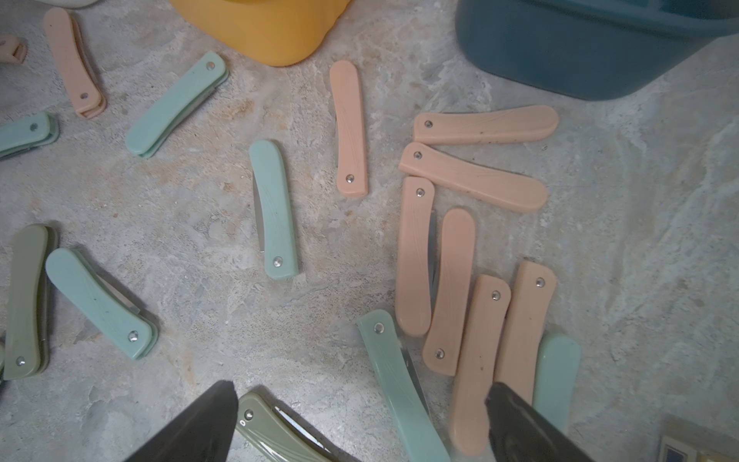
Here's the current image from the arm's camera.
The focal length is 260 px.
Side offset from my fingertips to the teal knife at column 191, row 90?
14 centimetres to the left
In the direction the gripper is pointing, how far off is the teal knife at column 191, row 90?
17 centimetres
